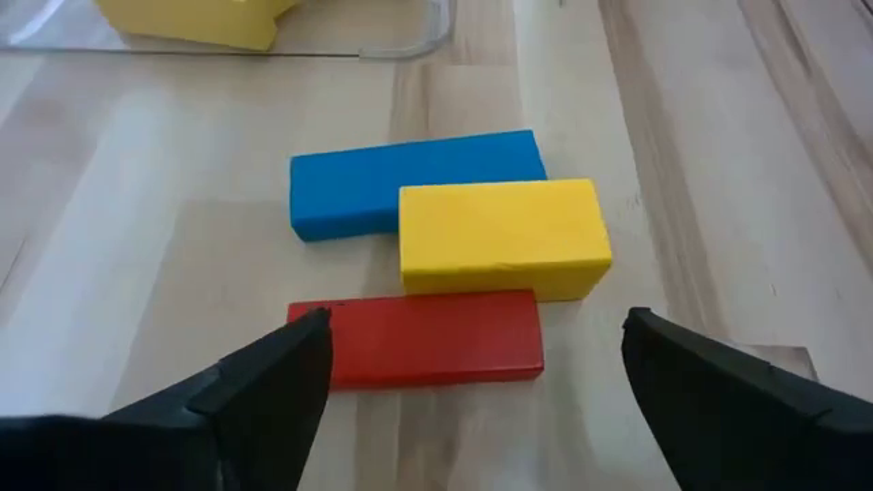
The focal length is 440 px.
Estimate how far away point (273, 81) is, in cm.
19.8
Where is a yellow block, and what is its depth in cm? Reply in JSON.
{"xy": [505, 236], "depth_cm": 12.8}
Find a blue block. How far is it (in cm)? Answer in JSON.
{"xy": [347, 183], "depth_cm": 15.4}
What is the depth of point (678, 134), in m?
0.186
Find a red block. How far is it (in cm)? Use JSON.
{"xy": [423, 340], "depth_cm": 13.0}
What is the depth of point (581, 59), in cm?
20.7
